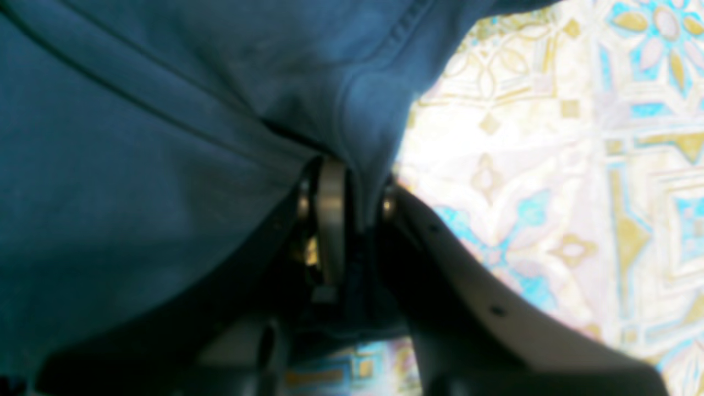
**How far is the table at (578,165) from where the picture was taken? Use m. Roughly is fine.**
0.11

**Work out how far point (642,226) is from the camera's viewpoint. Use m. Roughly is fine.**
0.11

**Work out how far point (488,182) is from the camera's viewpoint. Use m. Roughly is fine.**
0.11

